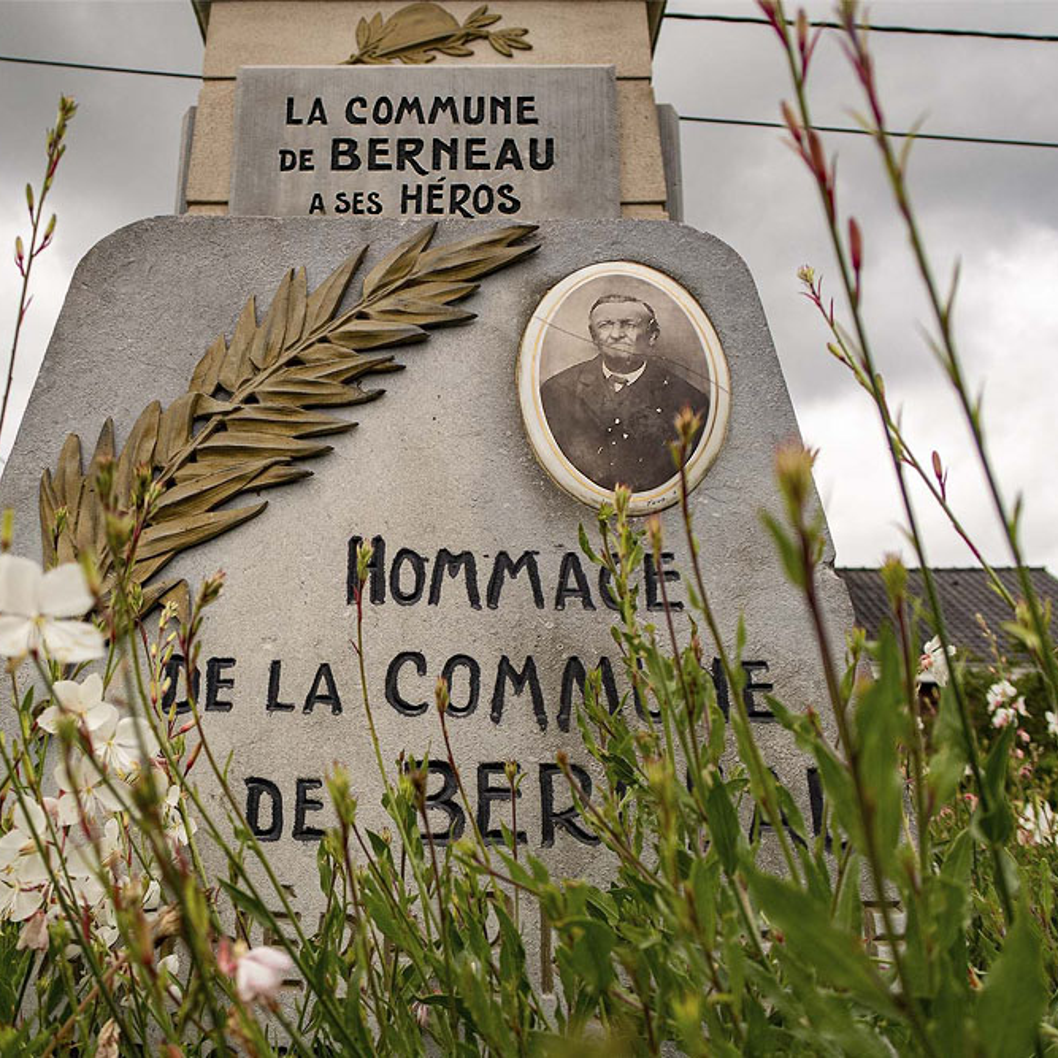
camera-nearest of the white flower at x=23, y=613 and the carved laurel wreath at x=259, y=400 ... the white flower
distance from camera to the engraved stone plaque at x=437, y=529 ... 73.4 centimetres
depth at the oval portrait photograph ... 75.2 centimetres
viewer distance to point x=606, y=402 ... 75.1 centimetres
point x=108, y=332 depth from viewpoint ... 77.5 centimetres
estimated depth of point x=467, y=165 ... 87.7 centimetres
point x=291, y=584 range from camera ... 72.1 centimetres
